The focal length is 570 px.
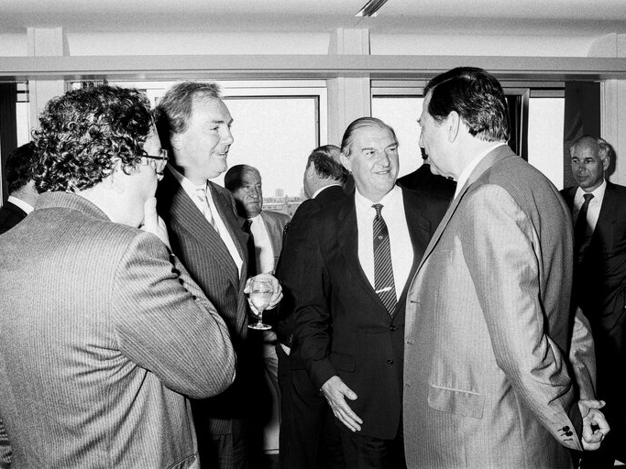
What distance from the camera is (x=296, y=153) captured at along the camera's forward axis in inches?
245

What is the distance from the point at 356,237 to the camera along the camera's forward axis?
2.43 metres

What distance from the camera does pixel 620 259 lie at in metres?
4.29

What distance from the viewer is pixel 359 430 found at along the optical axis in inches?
88.6

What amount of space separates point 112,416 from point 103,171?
52 centimetres

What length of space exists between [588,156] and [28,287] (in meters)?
4.57

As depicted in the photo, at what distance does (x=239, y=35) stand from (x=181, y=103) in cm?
344

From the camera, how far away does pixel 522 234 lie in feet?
4.72

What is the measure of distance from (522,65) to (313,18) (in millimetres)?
1763

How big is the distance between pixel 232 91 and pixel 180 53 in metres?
0.75

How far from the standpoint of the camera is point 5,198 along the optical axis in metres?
5.43

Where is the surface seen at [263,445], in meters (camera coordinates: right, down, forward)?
(-0.33, 1.42, 3.82)

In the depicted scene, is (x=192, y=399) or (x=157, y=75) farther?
(x=157, y=75)

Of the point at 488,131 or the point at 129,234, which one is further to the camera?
the point at 488,131

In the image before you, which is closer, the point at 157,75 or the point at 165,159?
the point at 165,159

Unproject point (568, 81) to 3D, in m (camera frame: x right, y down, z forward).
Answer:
(2.45, -1.47, 5.48)

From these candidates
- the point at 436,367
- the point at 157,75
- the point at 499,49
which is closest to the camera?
the point at 436,367

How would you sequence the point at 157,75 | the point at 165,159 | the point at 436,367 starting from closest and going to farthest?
the point at 165,159 → the point at 436,367 → the point at 157,75

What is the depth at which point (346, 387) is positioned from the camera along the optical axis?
228cm

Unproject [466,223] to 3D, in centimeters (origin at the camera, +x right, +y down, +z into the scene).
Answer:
(41, -3, 154)

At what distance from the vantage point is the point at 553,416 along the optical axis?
1.44 metres

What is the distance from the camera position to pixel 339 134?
16.9ft

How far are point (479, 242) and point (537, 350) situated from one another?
304mm
